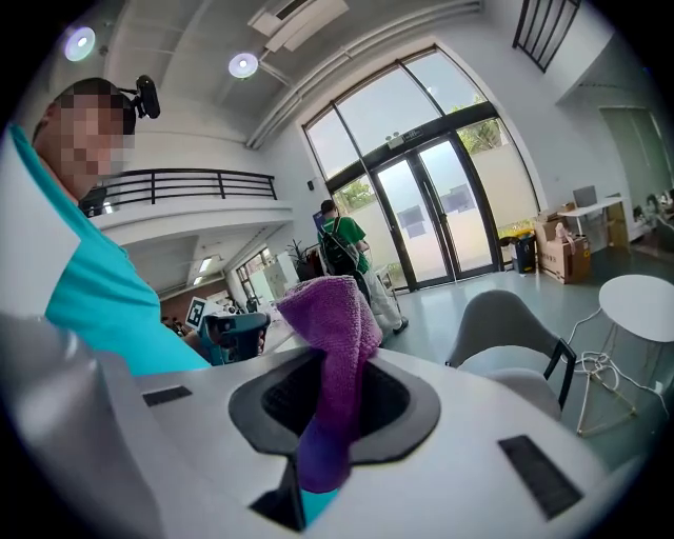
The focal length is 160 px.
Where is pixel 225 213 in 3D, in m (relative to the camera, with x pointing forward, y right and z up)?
(2.311, -1.984, 0.932)

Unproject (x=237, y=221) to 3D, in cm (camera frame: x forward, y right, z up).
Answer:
(246.0, -182.7, 80.6)

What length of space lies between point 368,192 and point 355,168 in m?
0.53

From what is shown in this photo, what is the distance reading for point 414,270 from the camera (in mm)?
2801

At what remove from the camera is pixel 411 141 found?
214.7 cm

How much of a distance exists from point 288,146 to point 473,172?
377.7cm

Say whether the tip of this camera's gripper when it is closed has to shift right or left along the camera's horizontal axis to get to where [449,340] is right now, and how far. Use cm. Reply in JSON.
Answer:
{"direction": "right", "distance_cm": 108.0}

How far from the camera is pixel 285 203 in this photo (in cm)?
336.0

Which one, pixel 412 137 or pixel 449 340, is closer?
pixel 449 340

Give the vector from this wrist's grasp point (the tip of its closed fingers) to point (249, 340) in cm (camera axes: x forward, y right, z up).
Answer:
(18.9, -19.1, -10.5)

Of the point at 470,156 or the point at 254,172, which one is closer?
the point at 470,156

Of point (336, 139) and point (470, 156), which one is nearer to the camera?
point (470, 156)

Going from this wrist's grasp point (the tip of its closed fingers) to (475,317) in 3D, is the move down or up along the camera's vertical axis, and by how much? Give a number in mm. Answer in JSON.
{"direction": "down", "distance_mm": 174}

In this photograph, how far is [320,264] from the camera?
3005 millimetres

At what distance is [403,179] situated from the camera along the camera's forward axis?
247.5 centimetres

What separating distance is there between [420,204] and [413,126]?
1.44 meters

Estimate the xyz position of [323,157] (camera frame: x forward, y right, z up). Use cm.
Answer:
(307.3, -37.6, 241.5)

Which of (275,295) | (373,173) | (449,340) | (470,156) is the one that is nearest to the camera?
(449,340)

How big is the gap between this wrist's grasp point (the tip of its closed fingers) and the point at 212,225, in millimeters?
2954

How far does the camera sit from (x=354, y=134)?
2.62 metres

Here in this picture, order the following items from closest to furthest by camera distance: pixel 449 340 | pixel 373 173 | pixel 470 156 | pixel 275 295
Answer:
pixel 449 340, pixel 470 156, pixel 373 173, pixel 275 295

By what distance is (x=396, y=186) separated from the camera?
2.58 metres

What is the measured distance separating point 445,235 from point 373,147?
207.2 cm

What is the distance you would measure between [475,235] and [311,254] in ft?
9.78

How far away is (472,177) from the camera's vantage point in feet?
6.17

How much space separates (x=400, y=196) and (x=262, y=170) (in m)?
3.32

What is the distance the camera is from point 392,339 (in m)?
1.75
